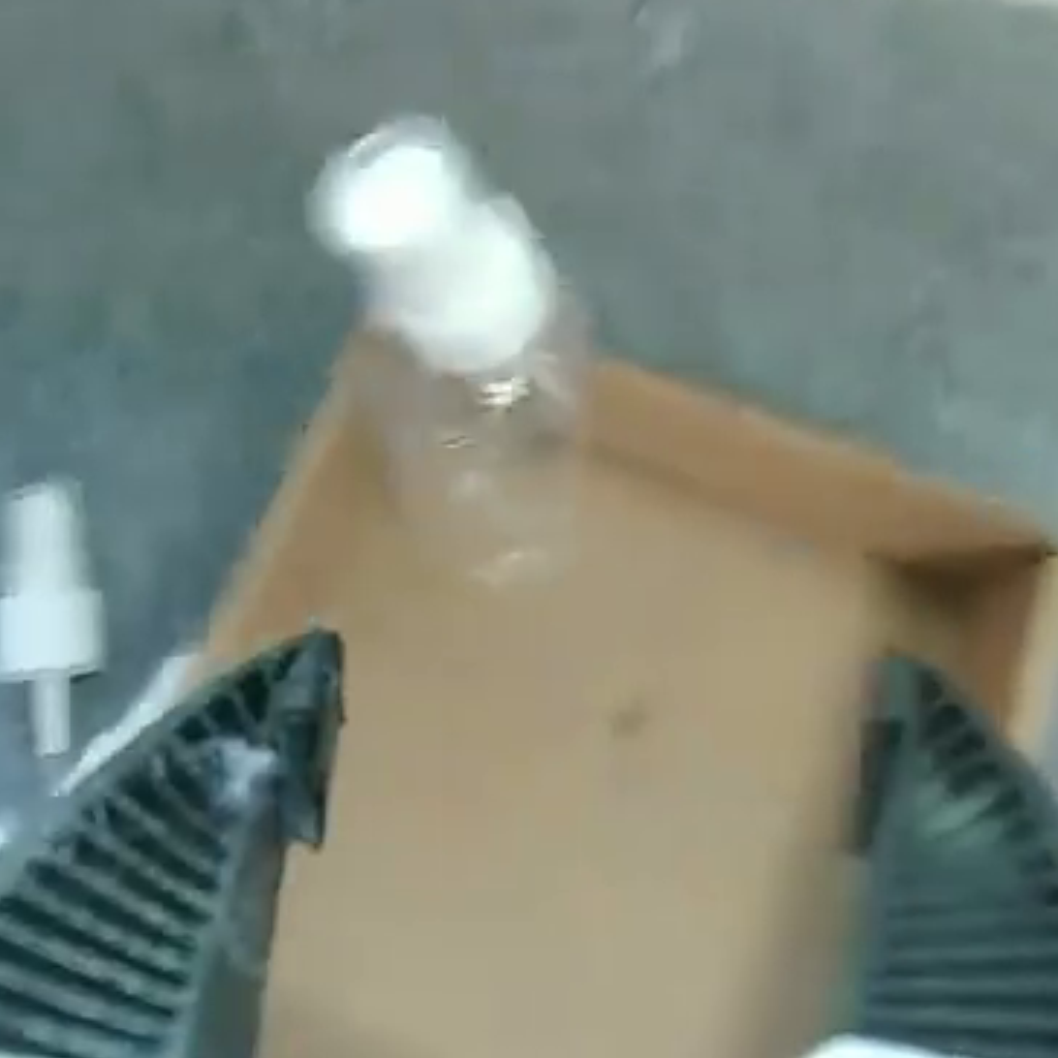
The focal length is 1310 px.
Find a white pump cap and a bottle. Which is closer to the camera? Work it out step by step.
White pump cap: pixel (451, 263), depth: about 17.6 cm
Bottle: pixel (478, 364), depth: about 19.9 cm
Depths: 17.6 < 19.9
Answer: white pump cap
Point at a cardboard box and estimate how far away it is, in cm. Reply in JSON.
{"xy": [568, 911], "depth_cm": 27.3}
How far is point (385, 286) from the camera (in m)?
0.179
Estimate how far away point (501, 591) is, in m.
0.295
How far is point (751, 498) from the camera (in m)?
0.294
